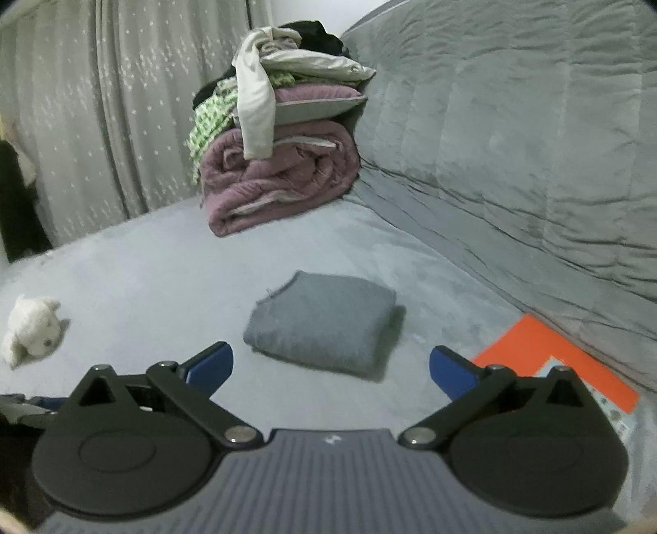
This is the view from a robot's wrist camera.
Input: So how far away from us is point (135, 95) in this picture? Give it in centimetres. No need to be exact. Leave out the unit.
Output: 158
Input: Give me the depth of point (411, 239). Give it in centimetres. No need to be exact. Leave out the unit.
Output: 62
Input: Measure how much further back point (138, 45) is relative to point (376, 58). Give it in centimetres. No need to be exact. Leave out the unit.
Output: 63
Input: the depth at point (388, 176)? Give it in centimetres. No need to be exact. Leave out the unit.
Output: 79
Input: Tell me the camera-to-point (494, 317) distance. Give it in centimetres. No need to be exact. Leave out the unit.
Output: 39
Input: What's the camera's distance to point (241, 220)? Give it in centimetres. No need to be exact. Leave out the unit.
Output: 85
